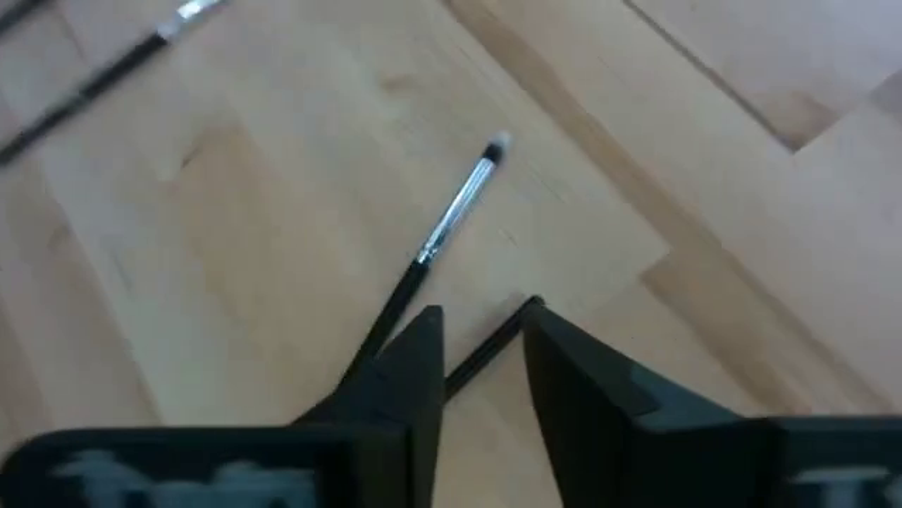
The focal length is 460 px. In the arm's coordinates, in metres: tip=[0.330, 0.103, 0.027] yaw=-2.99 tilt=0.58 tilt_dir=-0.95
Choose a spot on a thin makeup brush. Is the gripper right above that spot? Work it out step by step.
Thin makeup brush: at (454, 225)
Where the gripper would land: (513, 325)
Error right in the picture ≈ -0.019 m
Error up in the picture ≈ 0.033 m
Picture right, in the arm's axes = (cos(yaw), sin(yaw)) = (cos(-2.99), sin(-2.99)) = (-0.989, -0.151)
Picture up, in the arm's axes = (-sin(yaw), cos(yaw)) = (0.151, -0.989)
Move = error right × picture right + error up × picture up = -0.019 × (-0.989, -0.151) + 0.033 × (0.151, -0.989) = (0.024, -0.030) m
New position = tip + move = (0.330, 0.103) + (0.024, -0.030) = (0.354, 0.073) m
Length of the move = √(0.024² + (-0.030)²) = 0.038 m
Lined up (within 0.02 m)? 0.038 ≥ 0.02, so no
